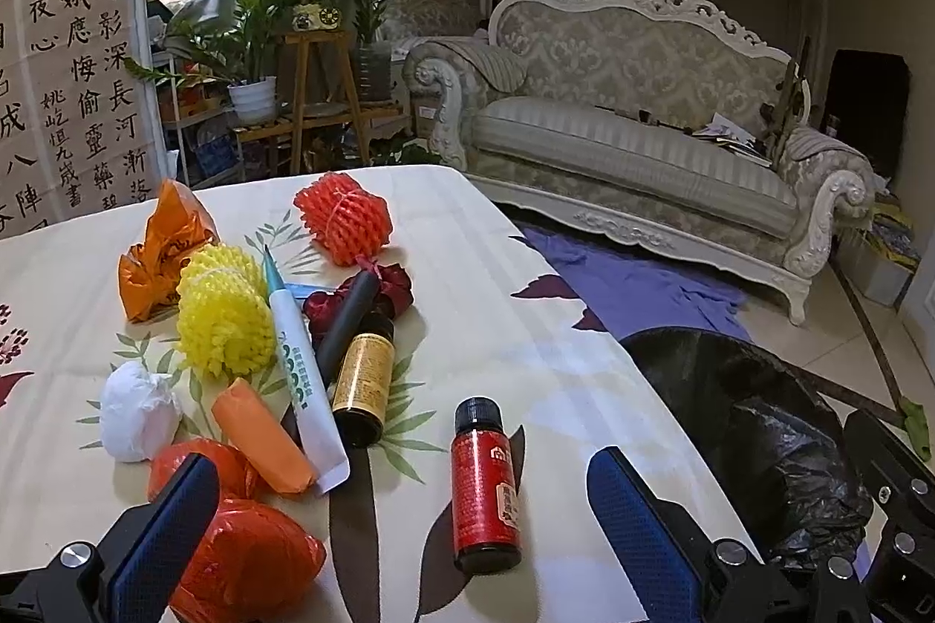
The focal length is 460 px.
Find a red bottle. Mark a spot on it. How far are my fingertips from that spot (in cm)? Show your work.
Where the fingertips would meet: pixel (400, 450), depth ≈ 13.1 cm
Red bottle: pixel (483, 494), depth ≈ 14.7 cm
Ahead = object depth - fingertip depth = 14.7 - 13.1 = 1.6 cm
Right of the fingertips ≈ 2.9 cm
Down from the fingertips ≈ 2.1 cm
Distance = √(ahead² + right² + down²) = √(1.6² + 2.9² + 2.1²) = 3.9 cm
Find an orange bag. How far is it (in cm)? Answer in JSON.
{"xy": [178, 226], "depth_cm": 26.2}
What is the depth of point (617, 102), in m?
1.71
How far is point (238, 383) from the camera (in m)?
0.18
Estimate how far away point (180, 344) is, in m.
0.20
